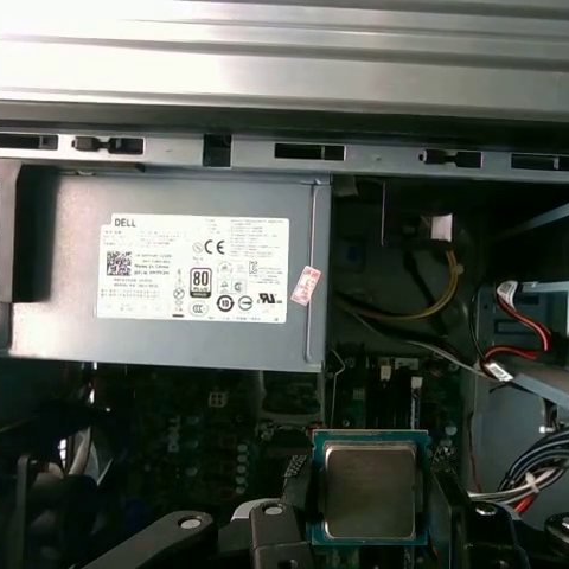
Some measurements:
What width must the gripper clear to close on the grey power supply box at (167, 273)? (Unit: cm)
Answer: About 7.8 cm.
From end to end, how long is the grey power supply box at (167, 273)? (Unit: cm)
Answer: About 12.0 cm.
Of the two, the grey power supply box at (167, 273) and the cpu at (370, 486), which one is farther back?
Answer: The grey power supply box.
